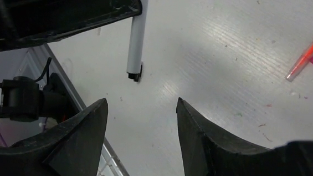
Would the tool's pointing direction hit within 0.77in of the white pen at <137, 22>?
No.

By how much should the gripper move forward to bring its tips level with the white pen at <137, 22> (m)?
0.041

